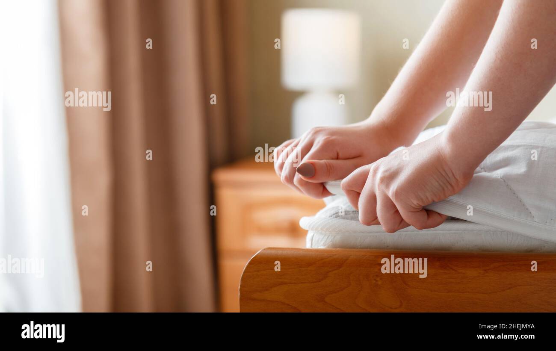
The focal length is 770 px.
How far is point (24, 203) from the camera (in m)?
1.56
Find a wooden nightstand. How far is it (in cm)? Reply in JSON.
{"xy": [253, 220], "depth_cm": 191.1}
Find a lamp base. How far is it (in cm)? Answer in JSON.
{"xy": [317, 112], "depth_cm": 202.7}
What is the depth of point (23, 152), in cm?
154.4
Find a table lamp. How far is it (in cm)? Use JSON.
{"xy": [320, 64], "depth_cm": 200.4}
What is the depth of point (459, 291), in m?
0.91
